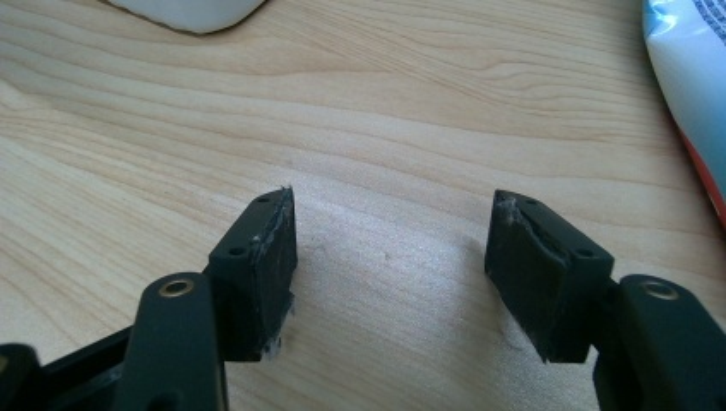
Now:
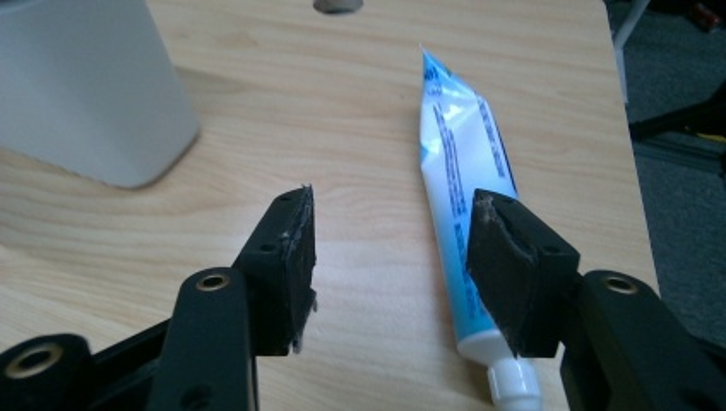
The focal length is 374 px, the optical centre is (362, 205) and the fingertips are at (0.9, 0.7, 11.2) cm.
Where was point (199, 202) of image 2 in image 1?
[296, 62]
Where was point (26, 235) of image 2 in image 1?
[49, 80]
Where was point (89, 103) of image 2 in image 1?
out of view
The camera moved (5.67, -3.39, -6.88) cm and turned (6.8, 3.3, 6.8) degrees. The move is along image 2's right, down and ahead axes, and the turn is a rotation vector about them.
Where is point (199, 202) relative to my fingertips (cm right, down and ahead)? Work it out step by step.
Match in image 1: (296, 62)
Lens distortion: small
With the camera's turn undone = (296, 62) rotated by (-6.8, -3.3, -6.8) degrees = (263, 119)
Disparity in y = 119 - 202 = -83 px
Pixels from centre = 119 - 205 = -86 px
Depth = (focal length × move down - pixels from centre × move ahead) / disparity = (374 × (-3.39) - (-86) × (-6.88)) / (-83) = (-1267.86 - 591.68) / (-83) = -1859.54 / (-83) = 22.4 cm
Right of the camera = (x - centre x) × depth / focal length = (199 - 362) × 22.4 / 374 = -9.8 cm
Down from the camera = (y - centre y) × depth / focal length = (202 - 205) × 22.4 / 374 = -0.2 cm
Offset = (right, down, depth) - fingertips = (-9.8, -0.2, 22.4) - (0.9, 0.7, 11.2) = (-10.7, -0.9, 11.2) cm
Between the fingers? no
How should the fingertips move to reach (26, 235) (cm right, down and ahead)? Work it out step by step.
Match in image 1: (49, 80)
Lens distortion: small
With the camera's turn undone = (49, 80) rotated by (-6.8, -3.3, -6.8) degrees = (9, 162)
Disparity in y = 162 - 235 = -73 px
Pixels from centre = 162 - 205 = -43 px
Depth = (focal length × move down - pixels from centre × move ahead) / disparity = (374 × (-3.39) - (-43) × (-6.88)) / (-73) = (-1267.86 - 295.84) / (-73) = -1563.7 / (-73) = 21.4 cm
Right of the camera ≈ -19.4 cm
Down from the camera ≈ 1.8 cm
Offset = (right, down, depth) - fingertips = (-19.4, 1.8, 21.4) - (0.9, 0.7, 11.2) = (-20.3, 1.1, 10.2) cm
Between the fingers? no
